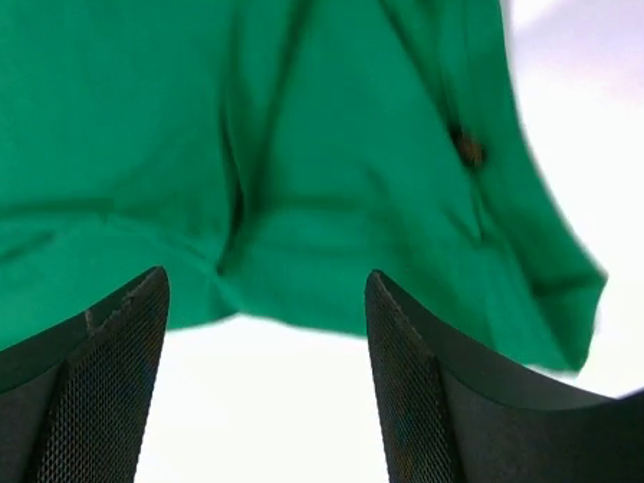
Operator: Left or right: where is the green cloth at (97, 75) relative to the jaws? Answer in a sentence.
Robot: Relative to my fingers, the green cloth at (97, 75) is on my left.
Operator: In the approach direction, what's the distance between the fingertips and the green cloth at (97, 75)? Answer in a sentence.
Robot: The approach depth from the fingertips to the green cloth at (97, 75) is about 16.5 centimeters.
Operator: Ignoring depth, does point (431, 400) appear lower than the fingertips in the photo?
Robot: Yes.
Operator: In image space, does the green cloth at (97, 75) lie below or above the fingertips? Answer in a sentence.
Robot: The green cloth at (97, 75) appears above the fingertips in the image.
